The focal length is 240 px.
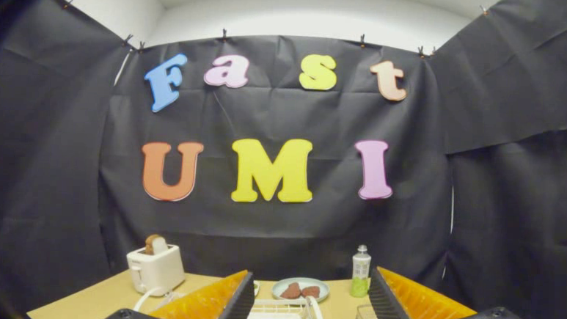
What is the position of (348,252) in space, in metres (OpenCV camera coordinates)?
(0.274, 0.459, 0.917)

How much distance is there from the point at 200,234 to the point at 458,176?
1232 mm

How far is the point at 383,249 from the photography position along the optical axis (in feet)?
3.00

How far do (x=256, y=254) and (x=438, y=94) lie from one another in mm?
1316

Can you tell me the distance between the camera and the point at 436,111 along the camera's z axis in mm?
1038

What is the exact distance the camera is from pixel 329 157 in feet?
3.30

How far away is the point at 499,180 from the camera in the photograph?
0.63 metres

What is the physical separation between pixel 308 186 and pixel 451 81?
974mm

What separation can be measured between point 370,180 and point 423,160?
310mm

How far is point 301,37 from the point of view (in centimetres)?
112.2

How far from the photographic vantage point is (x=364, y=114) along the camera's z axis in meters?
1.05

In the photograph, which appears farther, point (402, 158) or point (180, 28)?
point (180, 28)

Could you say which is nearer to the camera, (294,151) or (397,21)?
(294,151)

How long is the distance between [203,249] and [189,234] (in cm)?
9.7

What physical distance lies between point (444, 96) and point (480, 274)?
3.417 feet

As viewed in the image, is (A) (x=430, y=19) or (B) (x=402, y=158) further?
(A) (x=430, y=19)

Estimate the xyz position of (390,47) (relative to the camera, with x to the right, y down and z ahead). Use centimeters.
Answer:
(59.0, -77.8, 113.2)

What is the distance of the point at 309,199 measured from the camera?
0.97 m

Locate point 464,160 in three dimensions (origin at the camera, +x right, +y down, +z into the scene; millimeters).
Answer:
(837, -18, 867)

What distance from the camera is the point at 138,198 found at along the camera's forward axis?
0.94 metres

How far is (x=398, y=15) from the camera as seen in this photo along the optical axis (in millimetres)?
1190
